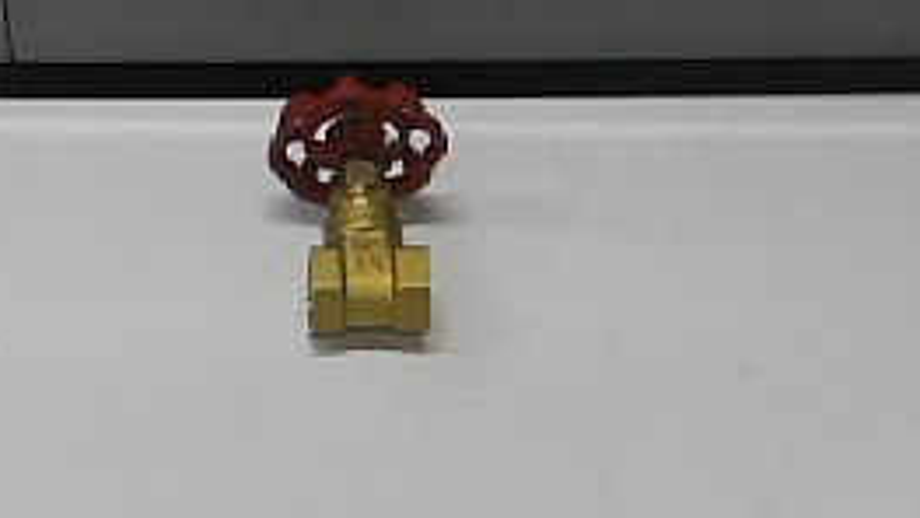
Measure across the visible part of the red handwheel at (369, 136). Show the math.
Real size: about 5.0 cm
Edges: (272, 145), (443, 130)
Size in the image = sqrt((443 - 272)^2 + (145 - 130)^2) = 172 px
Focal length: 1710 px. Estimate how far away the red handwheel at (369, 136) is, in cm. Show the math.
Distance from the camera = focal length * real size / size in the image = 1710 * 5.0 / 172 = 49.7 cm
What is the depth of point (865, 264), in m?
0.517
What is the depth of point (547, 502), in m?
0.443
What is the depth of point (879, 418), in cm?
47.0
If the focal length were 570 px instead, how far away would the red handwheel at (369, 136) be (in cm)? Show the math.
Distance from the camera = focal length * real size / size in the image = 570 * 5.0 / 172 = 16.6 cm
